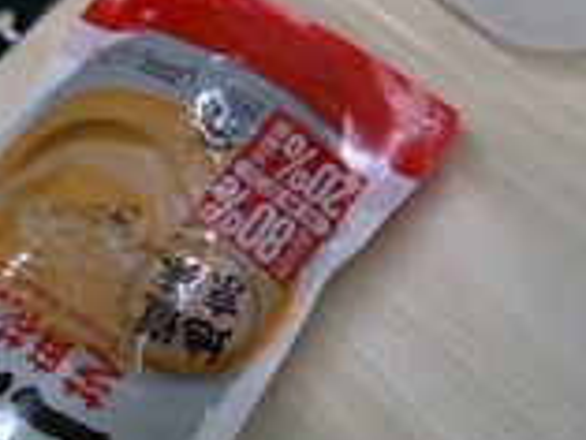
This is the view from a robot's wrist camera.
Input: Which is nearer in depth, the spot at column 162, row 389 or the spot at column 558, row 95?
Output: The spot at column 162, row 389
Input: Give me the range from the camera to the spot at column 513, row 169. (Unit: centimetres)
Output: 17.1 cm
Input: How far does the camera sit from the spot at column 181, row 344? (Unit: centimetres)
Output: 14.1 cm
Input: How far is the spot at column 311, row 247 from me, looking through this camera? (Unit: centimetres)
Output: 15.2 cm
